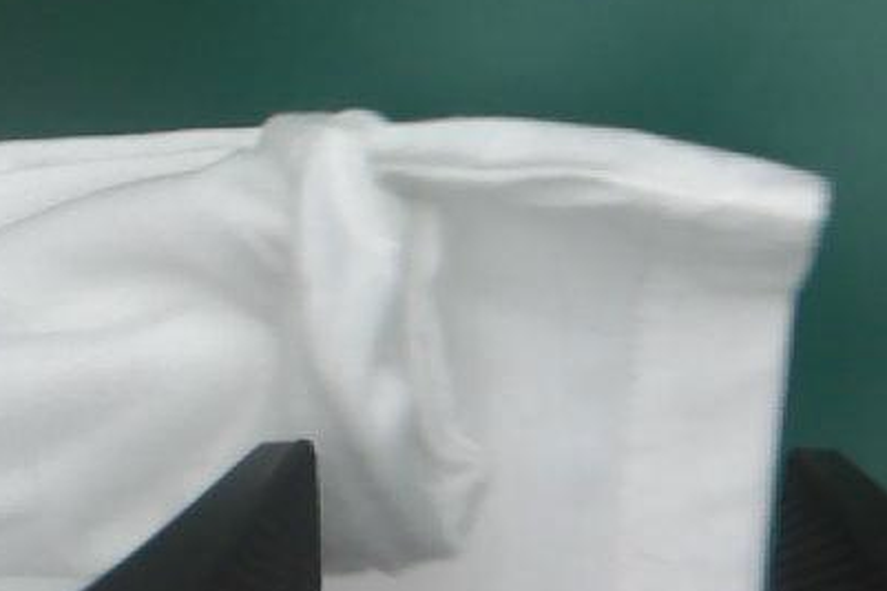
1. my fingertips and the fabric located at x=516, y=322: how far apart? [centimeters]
5.7cm.
